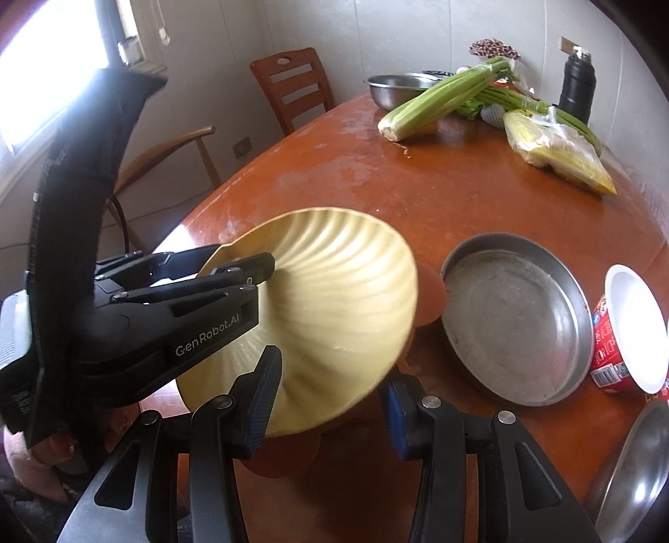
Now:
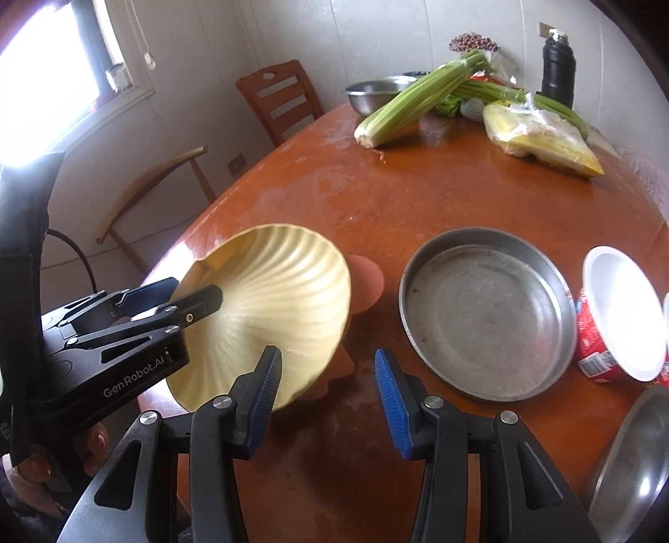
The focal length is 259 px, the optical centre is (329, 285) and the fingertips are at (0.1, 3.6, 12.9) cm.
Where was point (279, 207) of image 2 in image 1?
[300, 192]
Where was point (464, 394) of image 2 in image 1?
[494, 398]
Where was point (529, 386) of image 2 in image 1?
[550, 393]
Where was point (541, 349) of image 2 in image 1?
[560, 357]
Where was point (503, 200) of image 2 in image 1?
[524, 208]
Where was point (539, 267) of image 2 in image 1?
[560, 278]
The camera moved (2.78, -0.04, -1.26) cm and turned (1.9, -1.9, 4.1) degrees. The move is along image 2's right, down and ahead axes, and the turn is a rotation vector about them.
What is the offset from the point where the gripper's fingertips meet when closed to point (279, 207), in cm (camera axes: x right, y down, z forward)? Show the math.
Same point in image 1: (300, 192)
Lens distortion: small
Without the rotation = (300, 192) rotated by (-1.9, 1.9, -4.1) degrees = (303, 204)
Shift in x = 303 - 279 = 24 px
Pixels from centre = 303 - 329 = -26 px
Depth = (focal length * move right - pixels from centre * move ahead) / shift = (259 * 2.78 - (-26) * (-1.26)) / 24 = (720.02 - 32.76) / 24 = 687.26 / 24 = 28.6 cm
Right of the camera ~ -5.9 cm
Down from the camera ~ -9.1 cm
From the fingertips = (right, down, depth) - fingertips = (-5.9, -9.1, 28.6) - (0.1, 3.6, 12.9) = (-6.0, -12.7, 15.7) cm
Between the fingers? no
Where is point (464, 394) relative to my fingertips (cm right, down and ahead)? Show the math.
Same point in image 1: (494, 398)
Lens distortion: too large to triangulate
Depth by eye ~ 12.2 cm
Right of the camera ~ 7.6 cm
Down from the camera ~ 6.2 cm
From the fingertips = (right, down, depth) - fingertips = (7.6, 6.2, 12.2) - (0.1, 3.6, 12.9) = (7.5, 2.6, -0.7) cm
Between the fingers? no
